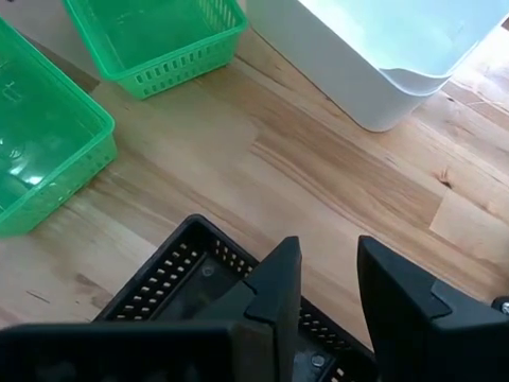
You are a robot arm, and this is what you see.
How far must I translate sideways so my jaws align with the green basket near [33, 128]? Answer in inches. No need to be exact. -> left by 9 inches
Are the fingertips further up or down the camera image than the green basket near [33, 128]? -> down
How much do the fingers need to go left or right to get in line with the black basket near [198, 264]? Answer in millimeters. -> left by 87 millimeters
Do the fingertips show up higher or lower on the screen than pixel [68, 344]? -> higher
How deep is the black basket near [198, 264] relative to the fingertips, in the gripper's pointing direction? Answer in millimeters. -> ~129 millimeters
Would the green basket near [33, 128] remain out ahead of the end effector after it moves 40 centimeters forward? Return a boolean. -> false
